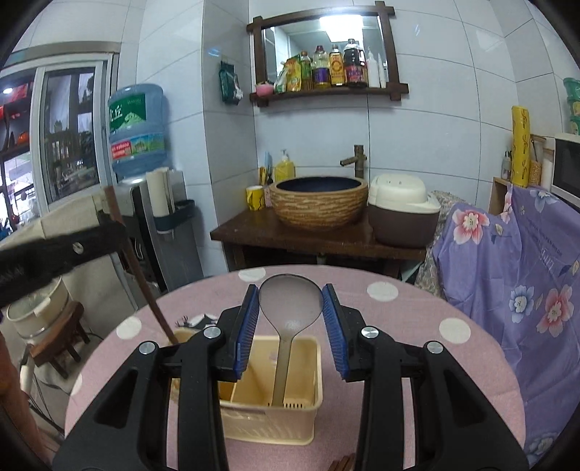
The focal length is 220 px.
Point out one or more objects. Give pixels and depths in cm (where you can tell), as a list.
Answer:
- chopstick (144, 283)
- rice cooker (402, 210): 56.1 cm
- pink dotted round table (416, 315): 37.3 cm
- wooden stool (61, 337)
- floral purple cloth (508, 272)
- water dispenser (185, 253)

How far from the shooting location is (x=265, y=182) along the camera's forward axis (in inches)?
44.68

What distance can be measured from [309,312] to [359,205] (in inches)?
27.64

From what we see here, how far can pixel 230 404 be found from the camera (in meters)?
0.122

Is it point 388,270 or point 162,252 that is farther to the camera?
point 162,252

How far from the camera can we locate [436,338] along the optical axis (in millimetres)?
308

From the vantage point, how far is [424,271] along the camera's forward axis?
24.42 inches

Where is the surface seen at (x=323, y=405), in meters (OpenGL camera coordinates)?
(0.046, -0.237, -0.238)

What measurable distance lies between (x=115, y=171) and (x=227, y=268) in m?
0.698

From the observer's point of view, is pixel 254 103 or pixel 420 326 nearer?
pixel 420 326

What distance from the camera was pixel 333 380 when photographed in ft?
0.903

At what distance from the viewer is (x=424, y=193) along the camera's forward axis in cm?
55.5

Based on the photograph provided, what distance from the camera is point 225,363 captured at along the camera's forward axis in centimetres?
6.8

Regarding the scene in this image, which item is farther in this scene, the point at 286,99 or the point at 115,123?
the point at 286,99

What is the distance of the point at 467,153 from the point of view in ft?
2.587

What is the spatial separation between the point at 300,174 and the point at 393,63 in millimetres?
764

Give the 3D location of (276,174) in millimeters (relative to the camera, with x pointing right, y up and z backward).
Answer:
(-74, 302, -1102)

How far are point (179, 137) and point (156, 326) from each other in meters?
0.782
